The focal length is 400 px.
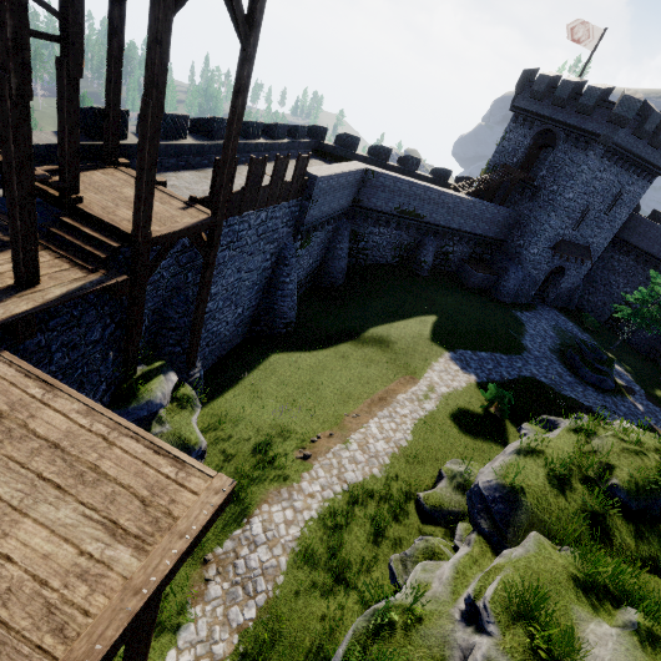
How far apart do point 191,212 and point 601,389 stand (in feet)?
88.8

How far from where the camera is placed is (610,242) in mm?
40289

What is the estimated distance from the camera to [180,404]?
14233 millimetres

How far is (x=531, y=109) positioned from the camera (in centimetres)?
3327

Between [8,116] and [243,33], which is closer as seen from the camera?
[8,116]

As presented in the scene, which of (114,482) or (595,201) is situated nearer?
(114,482)

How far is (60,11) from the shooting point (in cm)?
807

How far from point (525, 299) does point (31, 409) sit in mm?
38303

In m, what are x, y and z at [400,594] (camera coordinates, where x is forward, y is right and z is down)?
(8.14, 1.47, 5.45)

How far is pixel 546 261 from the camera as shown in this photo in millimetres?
34769

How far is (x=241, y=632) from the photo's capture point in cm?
957

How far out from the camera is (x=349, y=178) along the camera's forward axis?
80.1 ft

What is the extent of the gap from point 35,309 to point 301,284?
799 inches

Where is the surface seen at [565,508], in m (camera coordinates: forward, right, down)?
(9.34, 5.75, 4.33)

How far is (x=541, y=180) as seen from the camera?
32650 millimetres

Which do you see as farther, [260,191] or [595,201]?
[595,201]

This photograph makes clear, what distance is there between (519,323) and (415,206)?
40.8ft

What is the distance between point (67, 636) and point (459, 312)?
1107 inches

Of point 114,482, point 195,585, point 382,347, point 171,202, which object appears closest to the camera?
point 114,482

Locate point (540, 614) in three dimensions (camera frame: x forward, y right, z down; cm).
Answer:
(663, 364, 489)

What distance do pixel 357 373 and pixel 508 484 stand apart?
11789mm

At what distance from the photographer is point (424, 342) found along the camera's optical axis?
24035 millimetres

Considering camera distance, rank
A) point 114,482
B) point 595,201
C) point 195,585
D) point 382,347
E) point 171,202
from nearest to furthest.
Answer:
1. point 114,482
2. point 195,585
3. point 171,202
4. point 382,347
5. point 595,201
